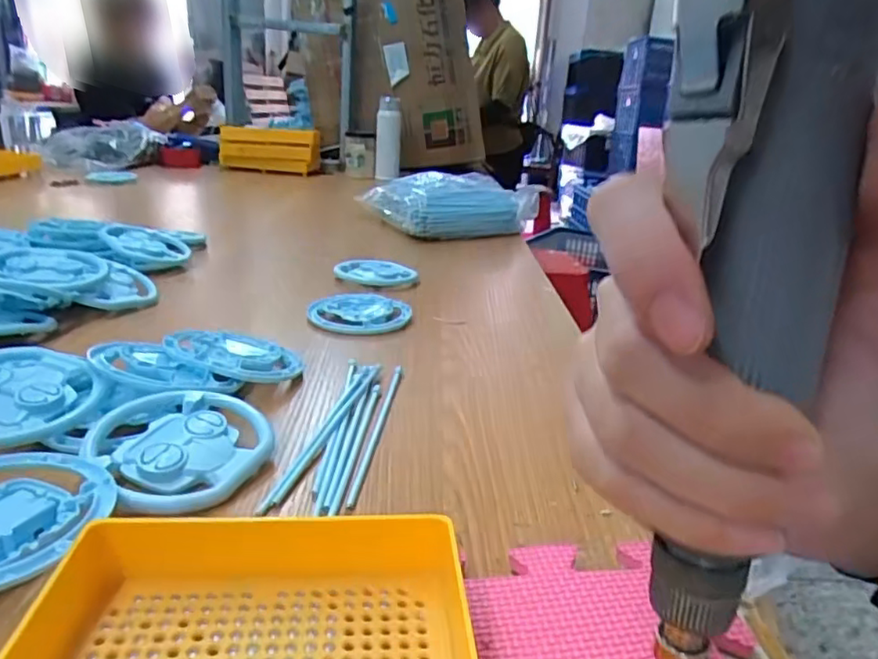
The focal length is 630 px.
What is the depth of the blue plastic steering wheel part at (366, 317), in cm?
64.0
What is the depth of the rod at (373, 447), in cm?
43.2
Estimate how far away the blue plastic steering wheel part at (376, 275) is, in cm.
77.4
